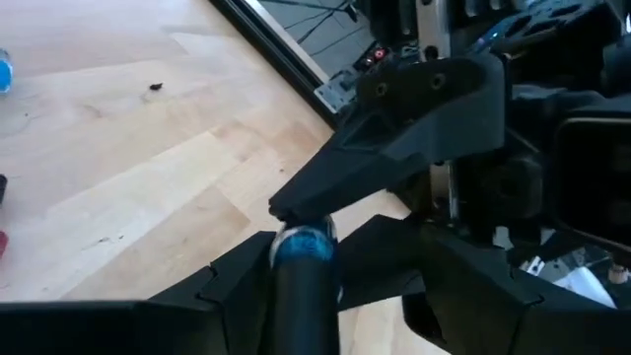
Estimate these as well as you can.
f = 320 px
### Which one is deeper in the image, point 346,292 or point 99,55?
Point 99,55 is more distant.

### Which is the closer of the two, point 502,327 or point 53,110?
Point 502,327, by the look of it.

### Determine whether point 291,132 is located at a distance greater than 740 millimetres from the camera.
No.

### What distance separates point 105,254 from the camera? Use mm.
About 193 millimetres.

### Point 326,226 closer than 170 millimetres to the lens?
Yes.

### Please determine how far apart point 502,327 and point 291,132 are. Use mm.
Just about 383 millimetres.

### What's the as-the-crow-flies distance from point 99,55 to point 53,110? Use mm.
Best guess: 85 millimetres.

